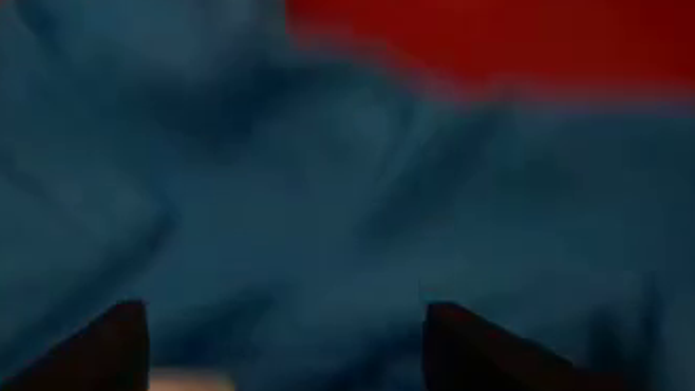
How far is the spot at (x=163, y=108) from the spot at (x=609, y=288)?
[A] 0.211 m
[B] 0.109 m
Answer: [B] 0.109 m
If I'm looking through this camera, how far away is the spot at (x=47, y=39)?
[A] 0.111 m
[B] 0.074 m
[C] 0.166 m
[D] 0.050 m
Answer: [C] 0.166 m
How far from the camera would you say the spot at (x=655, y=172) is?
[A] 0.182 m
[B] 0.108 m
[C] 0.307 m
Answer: [A] 0.182 m
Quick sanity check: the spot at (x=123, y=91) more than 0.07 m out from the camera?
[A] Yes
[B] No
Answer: [A] Yes
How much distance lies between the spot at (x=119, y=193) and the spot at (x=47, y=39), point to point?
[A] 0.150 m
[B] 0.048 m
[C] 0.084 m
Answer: [B] 0.048 m
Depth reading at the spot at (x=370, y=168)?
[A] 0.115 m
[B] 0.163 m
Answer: [B] 0.163 m
